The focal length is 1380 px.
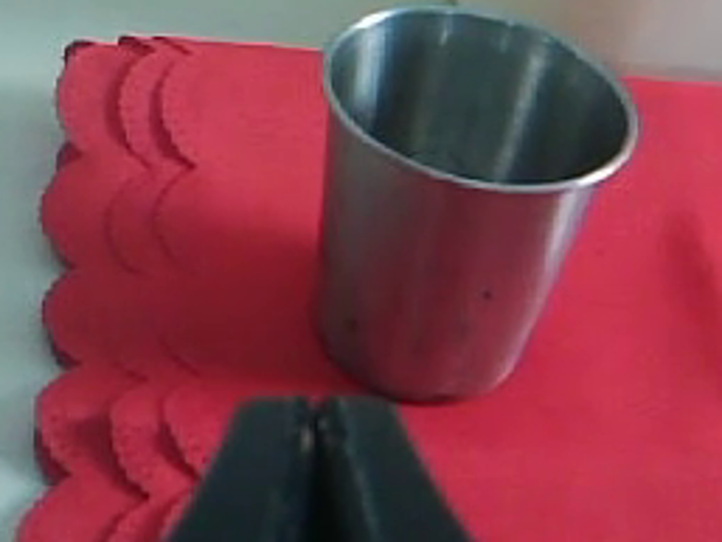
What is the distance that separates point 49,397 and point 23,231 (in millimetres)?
67

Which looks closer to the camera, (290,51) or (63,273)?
(63,273)

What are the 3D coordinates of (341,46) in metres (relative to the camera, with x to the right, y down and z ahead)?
(-0.005, -0.054, 0.328)

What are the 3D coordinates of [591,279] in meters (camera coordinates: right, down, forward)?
(0.067, 0.002, 0.406)

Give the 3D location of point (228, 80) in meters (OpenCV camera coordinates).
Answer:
(-0.040, -0.058, 0.418)

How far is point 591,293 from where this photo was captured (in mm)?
402

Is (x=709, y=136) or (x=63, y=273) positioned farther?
(x=709, y=136)

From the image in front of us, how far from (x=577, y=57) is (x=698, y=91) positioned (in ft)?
0.45

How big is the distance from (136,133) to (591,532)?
0.17 metres

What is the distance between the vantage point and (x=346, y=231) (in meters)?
0.33

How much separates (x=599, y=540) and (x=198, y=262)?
0.419 ft

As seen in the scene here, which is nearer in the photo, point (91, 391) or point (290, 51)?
point (91, 391)

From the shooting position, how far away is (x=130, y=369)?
353 mm

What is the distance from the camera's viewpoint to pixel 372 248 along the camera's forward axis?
323mm

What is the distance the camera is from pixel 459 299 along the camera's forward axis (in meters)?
0.33

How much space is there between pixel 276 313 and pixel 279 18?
0.16 metres

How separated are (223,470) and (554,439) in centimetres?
26.8

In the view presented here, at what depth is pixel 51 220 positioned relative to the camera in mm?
383

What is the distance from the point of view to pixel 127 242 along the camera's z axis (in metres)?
0.38

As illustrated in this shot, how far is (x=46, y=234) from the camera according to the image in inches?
15.34

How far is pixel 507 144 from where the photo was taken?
36.0 cm
